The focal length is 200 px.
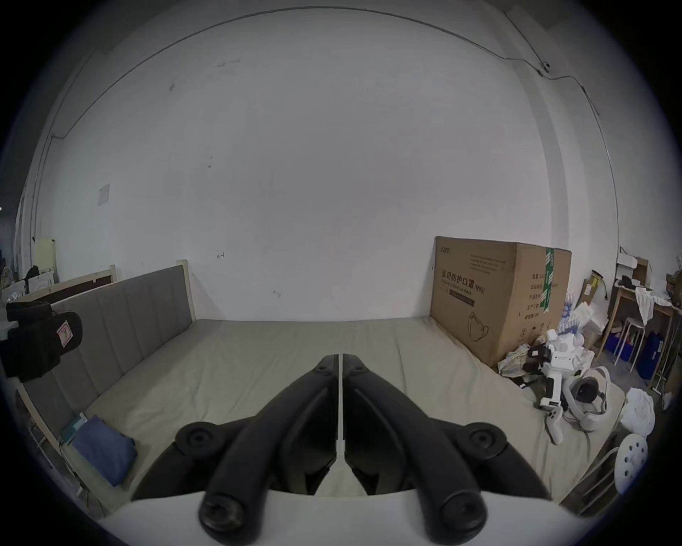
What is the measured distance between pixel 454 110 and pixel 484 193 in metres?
0.606

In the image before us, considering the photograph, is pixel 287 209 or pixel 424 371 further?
pixel 287 209

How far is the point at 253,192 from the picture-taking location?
0.974 meters

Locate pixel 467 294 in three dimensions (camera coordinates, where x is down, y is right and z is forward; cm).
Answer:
(9.9, 58.6, 81.3)

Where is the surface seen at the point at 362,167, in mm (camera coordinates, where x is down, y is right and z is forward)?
(-566, 119, 986)

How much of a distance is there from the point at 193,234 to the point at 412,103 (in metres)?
1.559

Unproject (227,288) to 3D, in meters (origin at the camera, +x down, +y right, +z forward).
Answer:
(0.088, -0.665, 1.060)

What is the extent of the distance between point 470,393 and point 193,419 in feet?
2.754

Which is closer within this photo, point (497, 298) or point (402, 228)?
point (497, 298)

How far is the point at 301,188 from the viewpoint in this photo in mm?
990

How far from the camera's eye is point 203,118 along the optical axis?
83.6 cm

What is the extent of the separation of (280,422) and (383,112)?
4.405 feet

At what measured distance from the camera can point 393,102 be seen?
903mm

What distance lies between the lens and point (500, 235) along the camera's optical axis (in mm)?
1092

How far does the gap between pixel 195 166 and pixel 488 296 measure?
1668 millimetres

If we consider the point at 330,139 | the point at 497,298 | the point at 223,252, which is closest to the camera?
the point at 497,298

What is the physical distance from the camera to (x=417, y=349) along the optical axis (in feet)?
2.587

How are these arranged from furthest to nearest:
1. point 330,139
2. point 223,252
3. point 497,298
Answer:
point 223,252
point 330,139
point 497,298

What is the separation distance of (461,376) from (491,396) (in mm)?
142

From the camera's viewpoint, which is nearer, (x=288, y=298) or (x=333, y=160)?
(x=333, y=160)

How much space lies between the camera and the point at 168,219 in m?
0.947

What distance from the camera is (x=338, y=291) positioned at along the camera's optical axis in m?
1.108

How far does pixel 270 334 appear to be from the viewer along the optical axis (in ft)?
3.074
